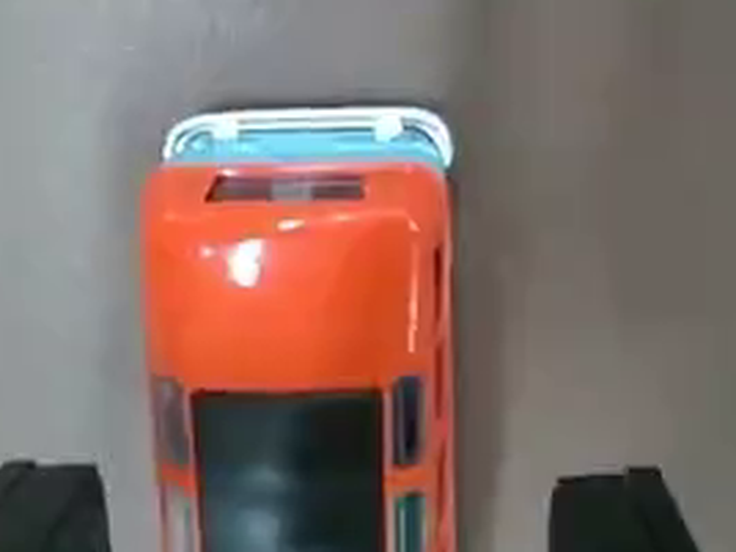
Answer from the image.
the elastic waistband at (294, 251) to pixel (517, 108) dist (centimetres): No elastic waistband visible
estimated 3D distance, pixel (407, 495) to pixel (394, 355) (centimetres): 2.3
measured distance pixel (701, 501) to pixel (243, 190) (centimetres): 11.9
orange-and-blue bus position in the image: (306, 449)
